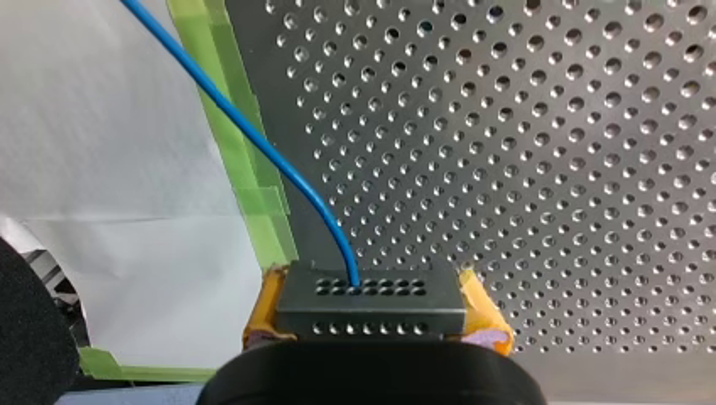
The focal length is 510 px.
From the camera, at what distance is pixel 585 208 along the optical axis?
13.52 inches

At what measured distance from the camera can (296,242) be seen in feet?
1.376

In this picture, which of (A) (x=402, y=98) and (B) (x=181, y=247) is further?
(B) (x=181, y=247)

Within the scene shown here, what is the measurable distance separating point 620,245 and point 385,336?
0.979ft

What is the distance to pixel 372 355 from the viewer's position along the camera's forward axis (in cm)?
8.4

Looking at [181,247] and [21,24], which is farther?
[181,247]

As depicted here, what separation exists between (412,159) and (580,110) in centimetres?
10.8

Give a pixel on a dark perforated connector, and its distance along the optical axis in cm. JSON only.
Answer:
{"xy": [370, 291], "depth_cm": 11.7}

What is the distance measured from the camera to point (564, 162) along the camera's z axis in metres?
0.328

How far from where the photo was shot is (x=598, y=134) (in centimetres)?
31.2

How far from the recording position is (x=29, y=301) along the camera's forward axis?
21.76 inches

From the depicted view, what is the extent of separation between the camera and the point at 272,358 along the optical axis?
0.084 meters

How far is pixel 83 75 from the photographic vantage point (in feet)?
1.258

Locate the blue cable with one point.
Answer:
(254, 135)

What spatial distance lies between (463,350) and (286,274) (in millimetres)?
55

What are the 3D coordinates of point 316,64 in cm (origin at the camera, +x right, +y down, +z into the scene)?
(-2.8, -9.8, 32.8)

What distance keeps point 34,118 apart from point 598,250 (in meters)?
0.458

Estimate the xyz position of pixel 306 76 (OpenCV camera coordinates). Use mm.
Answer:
(-35, -92, 334)

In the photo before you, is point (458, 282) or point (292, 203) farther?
point (292, 203)
